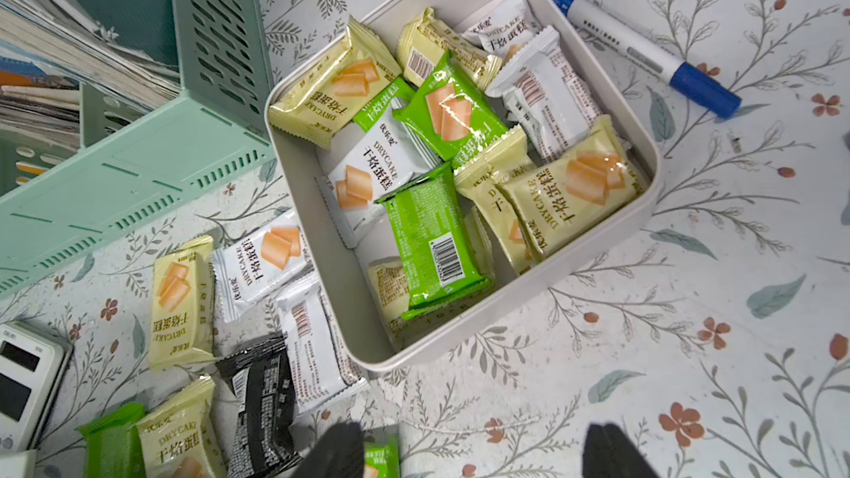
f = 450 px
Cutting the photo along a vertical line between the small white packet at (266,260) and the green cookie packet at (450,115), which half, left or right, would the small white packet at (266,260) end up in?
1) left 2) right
1)
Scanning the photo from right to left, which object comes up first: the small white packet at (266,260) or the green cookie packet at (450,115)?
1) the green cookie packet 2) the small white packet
1)
